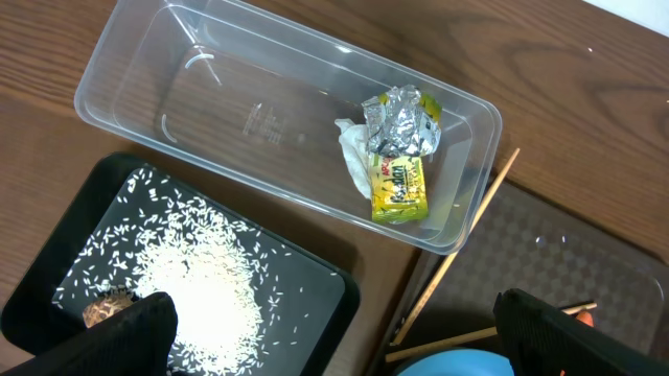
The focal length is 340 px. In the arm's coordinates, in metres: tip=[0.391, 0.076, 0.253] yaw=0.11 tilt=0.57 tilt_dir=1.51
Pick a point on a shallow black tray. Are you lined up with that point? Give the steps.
Shallow black tray: pixel (38, 325)
Going straight down, the gripper lands at: (308, 248)
Gap right in the picture ≈ -0.249 m
Gap up in the picture ≈ -0.073 m
Picture right, in the arm's axes = (cos(yaw), sin(yaw)) = (cos(0.11), sin(0.11)) = (0.994, 0.110)
Picture up, in the arm's axes = (-sin(yaw), cos(yaw)) = (-0.110, 0.994)
Move = gap right × picture right + gap up × picture up = -0.249 × (0.994, 0.110) + (-0.073) × (-0.110, 0.994) = (-0.239, -0.100) m
Goal = tip + move = (0.391, 0.076) + (-0.239, -0.100) = (0.152, -0.024) m
Length of the move = √((-0.239)² + (-0.100)²) = 0.259 m
Lined up (within 0.02 m)? 0.259 ≥ 0.02, so no
